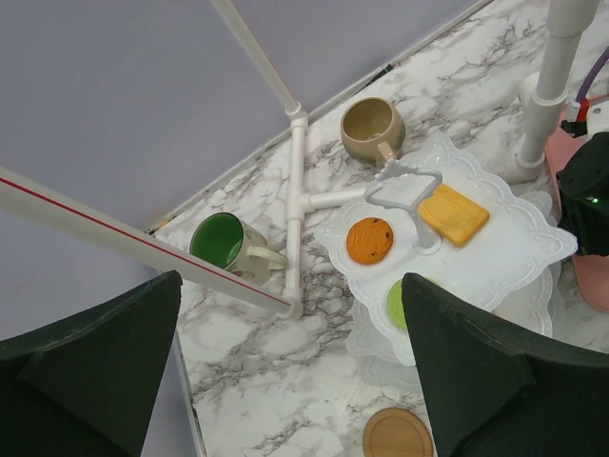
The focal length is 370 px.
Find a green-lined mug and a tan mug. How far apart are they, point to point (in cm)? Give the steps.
Green-lined mug: at (223, 242), depth ≈ 63.4 cm
Tan mug: at (371, 128), depth ≈ 62.6 cm
Offset across the image ≈ 31.6 cm
Depth offset = 63.4 − 62.6 = 0.8 cm
Total distance = √(offset across the image² + depth offset²) = √(31.6² + 0.8²) = 31.6 cm
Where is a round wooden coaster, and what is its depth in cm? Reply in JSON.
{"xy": [394, 433], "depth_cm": 48.7}
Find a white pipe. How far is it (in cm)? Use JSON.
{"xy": [24, 197], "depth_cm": 22.4}
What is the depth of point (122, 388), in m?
0.102
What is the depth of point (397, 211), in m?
0.330
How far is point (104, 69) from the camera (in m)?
0.539
